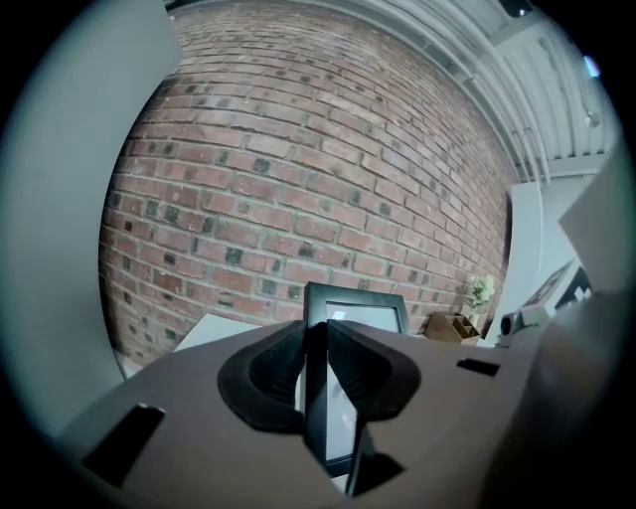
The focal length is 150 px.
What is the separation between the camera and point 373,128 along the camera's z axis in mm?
375

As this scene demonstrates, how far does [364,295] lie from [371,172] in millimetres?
391

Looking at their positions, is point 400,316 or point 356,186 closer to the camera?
point 400,316

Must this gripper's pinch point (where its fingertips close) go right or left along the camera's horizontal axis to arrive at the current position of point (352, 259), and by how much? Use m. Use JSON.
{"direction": "right", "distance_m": 0.090}

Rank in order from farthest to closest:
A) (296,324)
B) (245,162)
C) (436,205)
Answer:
(436,205), (245,162), (296,324)

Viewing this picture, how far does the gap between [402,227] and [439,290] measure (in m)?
0.34

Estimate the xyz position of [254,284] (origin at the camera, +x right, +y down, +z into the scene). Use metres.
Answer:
(-0.152, 0.083, 0.351)

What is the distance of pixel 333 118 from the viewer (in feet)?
1.14

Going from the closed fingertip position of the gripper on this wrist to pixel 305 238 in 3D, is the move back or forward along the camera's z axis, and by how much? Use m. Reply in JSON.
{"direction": "forward", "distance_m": 0.258}

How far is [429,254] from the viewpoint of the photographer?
469mm

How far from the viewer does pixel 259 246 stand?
1.134 feet

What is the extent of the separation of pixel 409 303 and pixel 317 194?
18.89 inches

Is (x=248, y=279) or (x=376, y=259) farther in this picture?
(x=376, y=259)

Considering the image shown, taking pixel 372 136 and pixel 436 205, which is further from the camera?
pixel 436 205

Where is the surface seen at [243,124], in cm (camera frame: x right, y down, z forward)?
(-18.9, -33.2, 30.0)

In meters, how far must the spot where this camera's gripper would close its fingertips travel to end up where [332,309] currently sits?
0.01

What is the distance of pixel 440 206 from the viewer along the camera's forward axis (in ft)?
1.52

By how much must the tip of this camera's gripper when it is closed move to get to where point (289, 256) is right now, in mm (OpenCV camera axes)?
(-74, -40, 254)

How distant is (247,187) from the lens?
1.066ft

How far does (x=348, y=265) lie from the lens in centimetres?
40.0

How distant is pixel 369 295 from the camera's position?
12.8 cm

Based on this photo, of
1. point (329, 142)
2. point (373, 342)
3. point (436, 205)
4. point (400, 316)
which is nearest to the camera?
point (373, 342)

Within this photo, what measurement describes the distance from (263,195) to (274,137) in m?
0.16

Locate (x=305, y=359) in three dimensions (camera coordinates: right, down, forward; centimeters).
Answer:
(-0.8, 8.2, 9.9)

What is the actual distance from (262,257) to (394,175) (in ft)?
1.48

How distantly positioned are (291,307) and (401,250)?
1.223 feet

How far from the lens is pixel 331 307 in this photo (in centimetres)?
11.7
